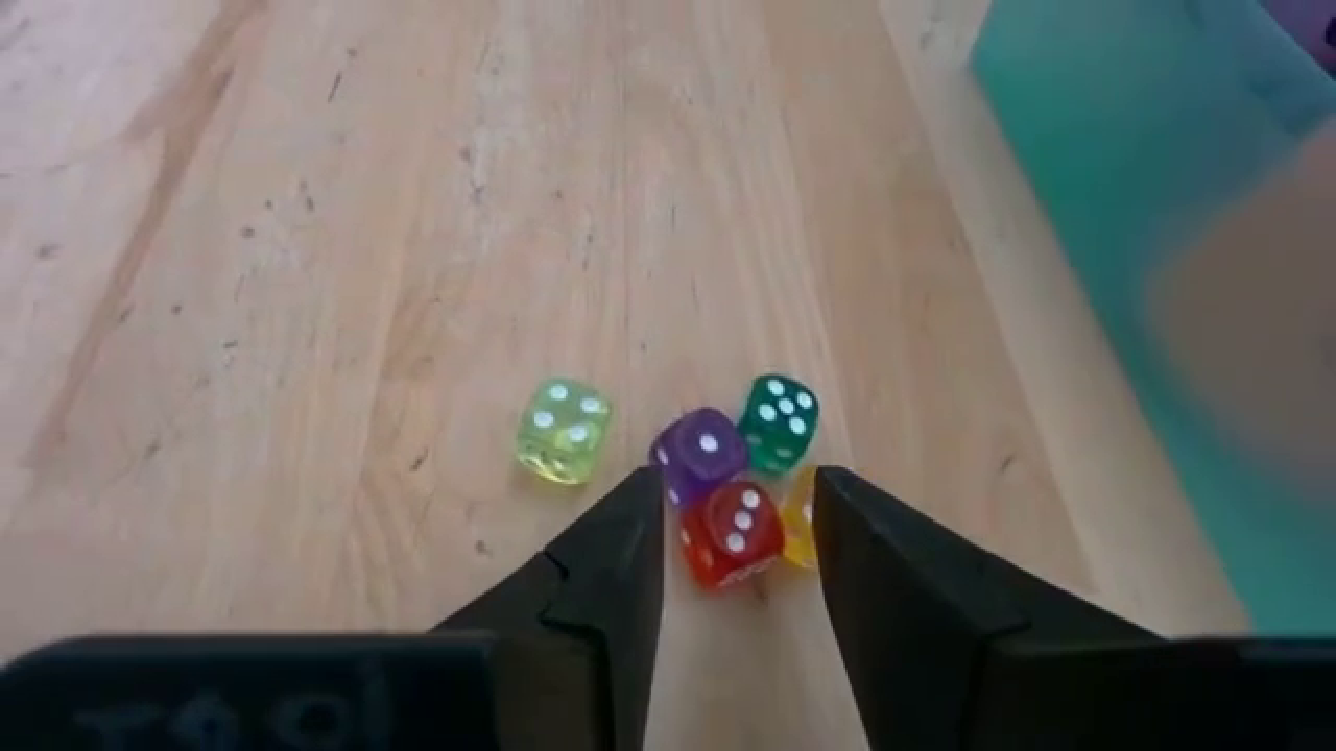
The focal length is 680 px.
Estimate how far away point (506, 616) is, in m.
0.061
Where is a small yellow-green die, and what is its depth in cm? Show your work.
Position in the image: (568, 414)
Edges: (546, 478), (578, 381)
Apparent size = sqrt((578 - 546)**2 + (478 - 381)**2) = 102 px
Physical size ~ 1.8 cm
Depth = focal length * physical size / apparent size = 680 * 1.8 / 102 = 12.0 cm
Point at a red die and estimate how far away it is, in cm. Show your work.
Position in the image: (731, 524)
Edges: (684, 556), (776, 510)
Apparent size = sqrt((776 - 684)**2 + (556 - 510)**2) = 103 px
Physical size ~ 1.7 cm
Depth = focal length * physical size / apparent size = 680 * 1.7 / 103 = 11.2 cm
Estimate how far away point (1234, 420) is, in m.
0.138
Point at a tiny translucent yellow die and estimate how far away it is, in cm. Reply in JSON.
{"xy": [796, 507], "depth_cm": 12.4}
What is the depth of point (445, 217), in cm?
14.7
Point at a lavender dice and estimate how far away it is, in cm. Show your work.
Position in the image: (698, 451)
Edges: (674, 421), (717, 486)
Apparent size = sqrt((717 - 674)**2 + (486 - 421)**2) = 78 px
Physical size ~ 1.4 cm
Depth = focal length * physical size / apparent size = 680 * 1.4 / 78 = 12.2 cm
